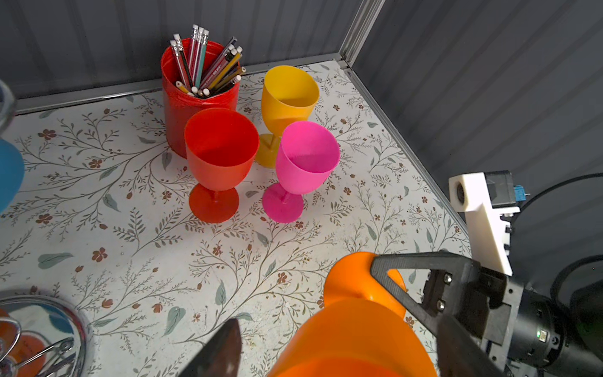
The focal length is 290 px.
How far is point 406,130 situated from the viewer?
29.74 inches

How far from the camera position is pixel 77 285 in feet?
1.31

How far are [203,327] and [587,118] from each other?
27.03 inches

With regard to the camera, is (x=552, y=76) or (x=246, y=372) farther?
(x=552, y=76)

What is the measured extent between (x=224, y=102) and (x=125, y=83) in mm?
277

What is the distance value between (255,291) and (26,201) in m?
0.32

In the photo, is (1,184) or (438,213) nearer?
(1,184)

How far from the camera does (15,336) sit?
0.35m

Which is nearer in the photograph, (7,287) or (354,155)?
(7,287)

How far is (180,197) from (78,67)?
0.26 meters

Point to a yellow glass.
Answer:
[287,95]

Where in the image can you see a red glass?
(219,153)

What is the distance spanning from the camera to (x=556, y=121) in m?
0.47

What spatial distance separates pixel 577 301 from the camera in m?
0.20

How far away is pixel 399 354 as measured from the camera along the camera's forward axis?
0.11 meters

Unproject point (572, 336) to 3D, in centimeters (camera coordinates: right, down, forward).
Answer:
(21.7, 11.1, 20.8)

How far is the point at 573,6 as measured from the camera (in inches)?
15.56

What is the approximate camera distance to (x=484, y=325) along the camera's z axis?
196 mm

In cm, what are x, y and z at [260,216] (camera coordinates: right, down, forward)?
(-6.5, 4.4, 50.5)

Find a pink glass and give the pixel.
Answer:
[305, 157]
